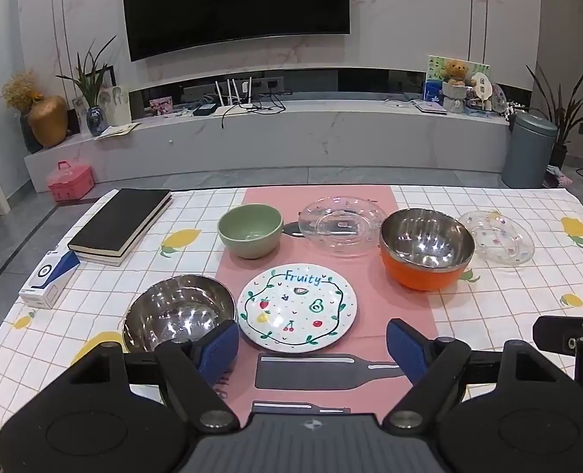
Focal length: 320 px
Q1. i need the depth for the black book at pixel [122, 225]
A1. Depth: 21 inches.

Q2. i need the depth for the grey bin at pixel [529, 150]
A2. Depth: 48 inches.

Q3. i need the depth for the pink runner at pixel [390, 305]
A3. Depth: 15 inches.

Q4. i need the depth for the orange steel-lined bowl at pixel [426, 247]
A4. Depth: 16 inches.

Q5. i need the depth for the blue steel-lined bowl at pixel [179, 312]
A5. Depth: 13 inches.

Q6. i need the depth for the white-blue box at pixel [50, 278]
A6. Depth: 17 inches.

